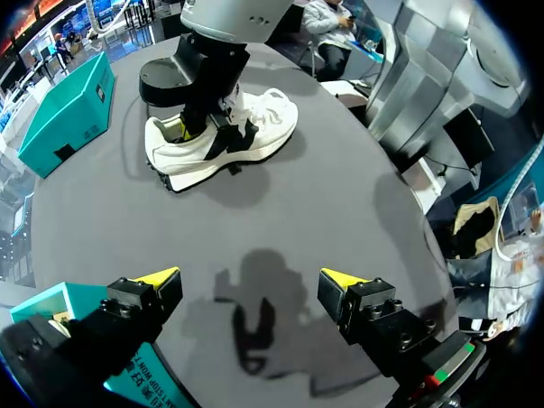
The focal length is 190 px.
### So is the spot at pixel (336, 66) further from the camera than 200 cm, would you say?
no

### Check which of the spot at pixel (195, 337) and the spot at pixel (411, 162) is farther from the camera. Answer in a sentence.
The spot at pixel (411, 162) is deeper.

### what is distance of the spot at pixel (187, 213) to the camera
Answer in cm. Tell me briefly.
About 29.2 cm from the camera.

